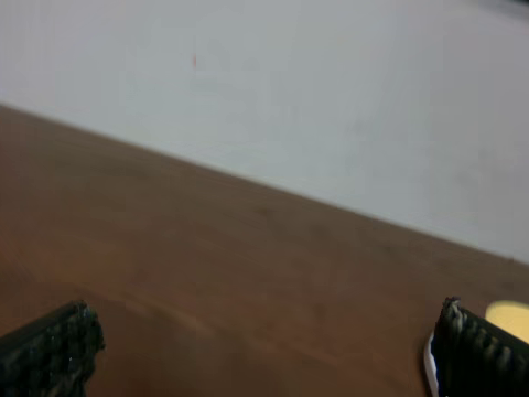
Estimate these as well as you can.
> How big is the sideways gap from the hand to the yellow scoop, and which way in cm?
right by 23.3
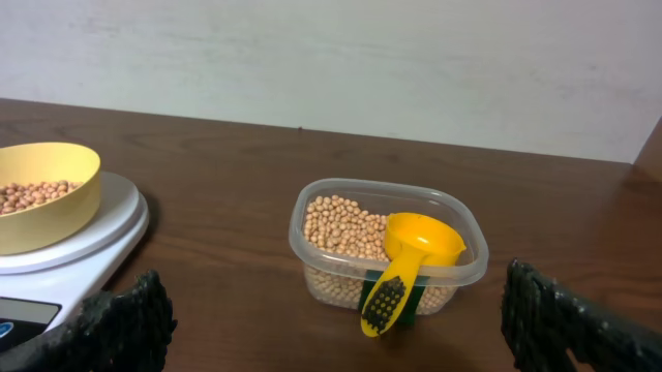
> How big is the sideways gap from the hand to the pale yellow bowl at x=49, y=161, and which way in cm?
left by 26.8
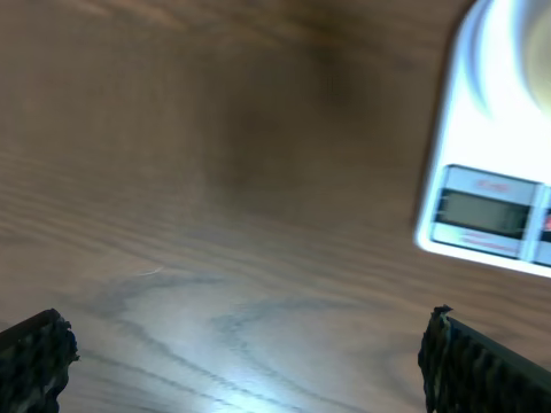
> How big is the sideways gap from the hand to the display at x=470, y=211, and which way in cm?
right by 15.2
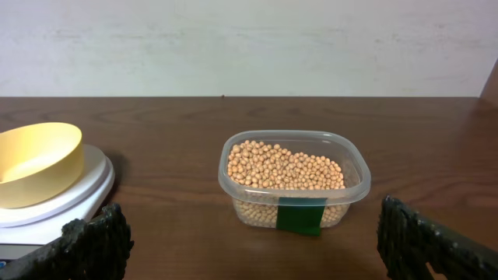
> How big is the sideways gap from the hand to the bowl at x=26, y=142, and which way in cm?
left by 28.3
